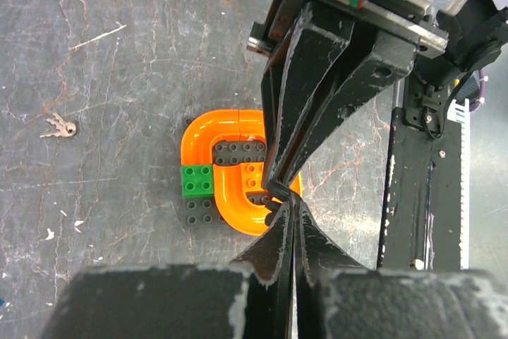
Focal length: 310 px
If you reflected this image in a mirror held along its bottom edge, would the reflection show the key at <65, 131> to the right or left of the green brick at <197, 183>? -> Left
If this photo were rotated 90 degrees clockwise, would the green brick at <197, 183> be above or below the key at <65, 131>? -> Below
